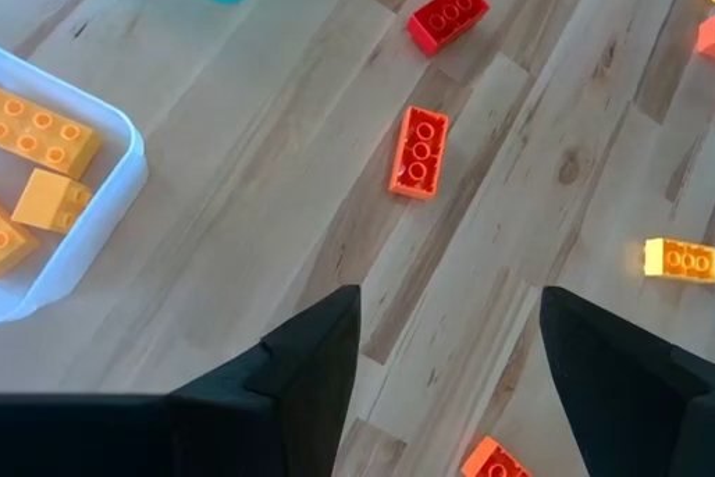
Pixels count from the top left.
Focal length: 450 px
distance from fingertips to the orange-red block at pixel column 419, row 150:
25.2 centimetres
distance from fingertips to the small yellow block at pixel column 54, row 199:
26.8 centimetres
